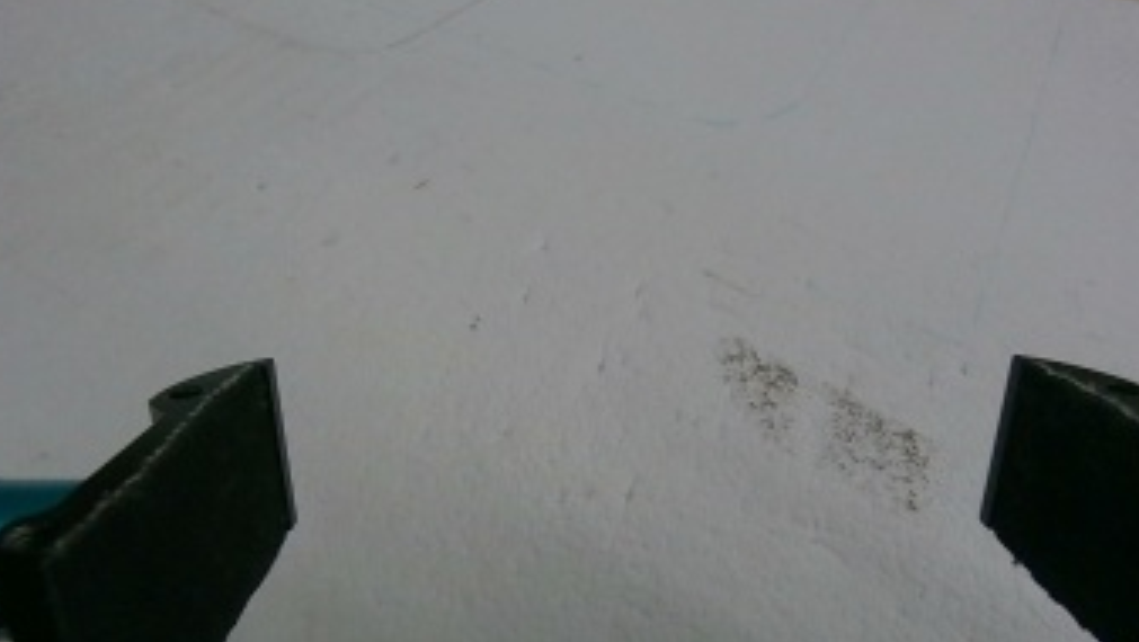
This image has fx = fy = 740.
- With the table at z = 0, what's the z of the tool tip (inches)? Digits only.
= 1.6
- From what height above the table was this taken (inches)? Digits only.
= 5.2
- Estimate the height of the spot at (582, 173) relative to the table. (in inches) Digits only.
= 0.0
